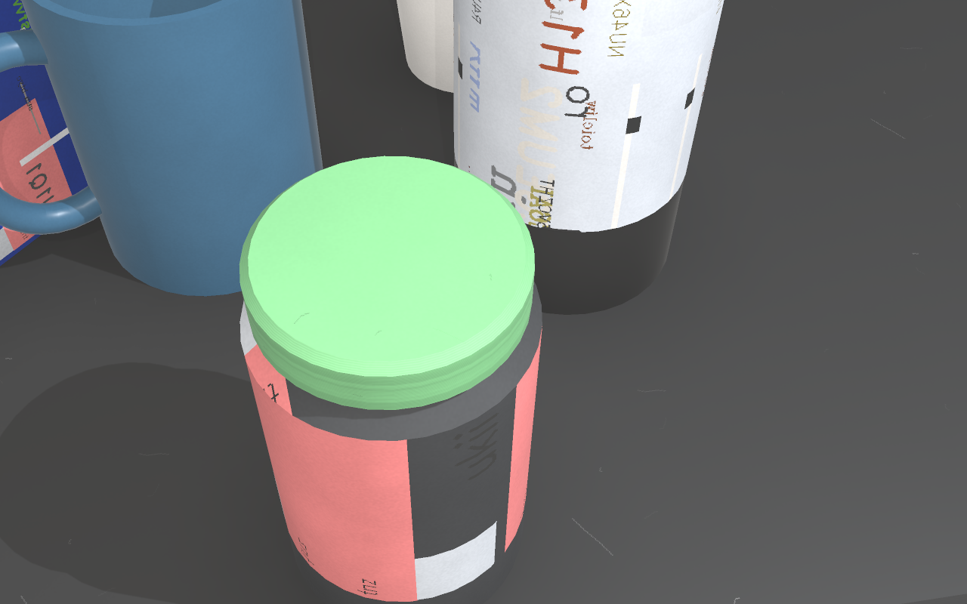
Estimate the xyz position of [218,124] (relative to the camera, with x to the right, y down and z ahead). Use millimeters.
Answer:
(-76, -51, 314)

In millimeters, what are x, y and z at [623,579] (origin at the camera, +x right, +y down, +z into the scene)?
(39, 77, 304)

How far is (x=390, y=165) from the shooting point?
0.775ft

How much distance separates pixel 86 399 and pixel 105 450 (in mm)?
21

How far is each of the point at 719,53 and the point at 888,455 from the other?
195 mm

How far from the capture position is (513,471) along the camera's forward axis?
9.96 inches

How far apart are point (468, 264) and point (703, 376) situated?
153 mm

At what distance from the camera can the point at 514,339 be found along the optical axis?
21.8 centimetres

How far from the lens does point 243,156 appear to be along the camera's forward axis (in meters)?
0.327

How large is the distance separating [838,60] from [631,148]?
186 millimetres

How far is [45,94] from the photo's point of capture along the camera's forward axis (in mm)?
354

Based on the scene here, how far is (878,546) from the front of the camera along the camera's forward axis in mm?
312

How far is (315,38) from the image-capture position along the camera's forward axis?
1.495 ft

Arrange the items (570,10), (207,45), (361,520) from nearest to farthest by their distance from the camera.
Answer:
(361,520)
(570,10)
(207,45)

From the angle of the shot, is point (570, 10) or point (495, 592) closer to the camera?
point (570, 10)

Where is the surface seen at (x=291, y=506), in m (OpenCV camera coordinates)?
(-0.045, 0.048, 0.259)

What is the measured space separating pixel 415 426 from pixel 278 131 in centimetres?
14.7

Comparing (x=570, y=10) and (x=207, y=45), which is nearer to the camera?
(x=570, y=10)

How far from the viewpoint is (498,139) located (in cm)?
31.6

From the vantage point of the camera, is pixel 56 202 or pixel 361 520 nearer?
pixel 361 520

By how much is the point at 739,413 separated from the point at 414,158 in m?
0.154

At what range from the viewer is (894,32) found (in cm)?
46.6

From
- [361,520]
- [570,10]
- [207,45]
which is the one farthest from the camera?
[207,45]
